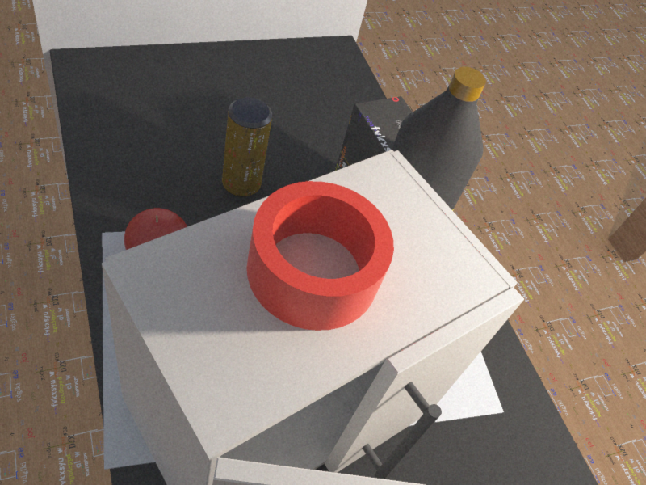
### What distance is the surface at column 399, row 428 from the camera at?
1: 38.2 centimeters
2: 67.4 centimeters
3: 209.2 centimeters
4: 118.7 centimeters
2

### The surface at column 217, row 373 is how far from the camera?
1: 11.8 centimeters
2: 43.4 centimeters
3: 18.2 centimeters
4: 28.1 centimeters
2

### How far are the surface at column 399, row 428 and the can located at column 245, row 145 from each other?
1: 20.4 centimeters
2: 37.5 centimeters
2

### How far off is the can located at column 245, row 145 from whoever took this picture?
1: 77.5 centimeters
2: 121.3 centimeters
1

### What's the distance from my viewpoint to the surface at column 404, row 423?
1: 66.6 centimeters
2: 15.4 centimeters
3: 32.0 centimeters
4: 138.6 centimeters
1

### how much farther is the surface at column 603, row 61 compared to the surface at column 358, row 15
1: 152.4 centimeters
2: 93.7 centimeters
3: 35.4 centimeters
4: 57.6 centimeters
1

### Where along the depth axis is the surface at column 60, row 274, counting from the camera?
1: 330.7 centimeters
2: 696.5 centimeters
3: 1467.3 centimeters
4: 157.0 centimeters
4

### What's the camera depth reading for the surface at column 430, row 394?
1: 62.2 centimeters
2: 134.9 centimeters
1

